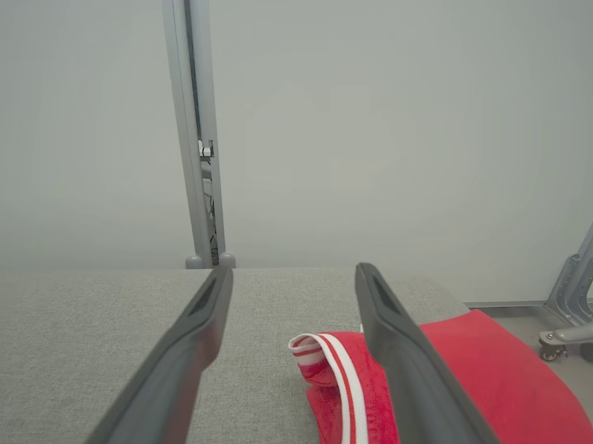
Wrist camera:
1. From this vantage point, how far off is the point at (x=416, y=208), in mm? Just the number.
727
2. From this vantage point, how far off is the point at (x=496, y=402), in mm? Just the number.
193
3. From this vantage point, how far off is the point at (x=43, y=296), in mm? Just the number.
345
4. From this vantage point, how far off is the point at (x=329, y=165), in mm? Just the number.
676
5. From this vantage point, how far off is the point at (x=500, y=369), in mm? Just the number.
214
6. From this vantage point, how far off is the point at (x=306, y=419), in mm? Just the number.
221
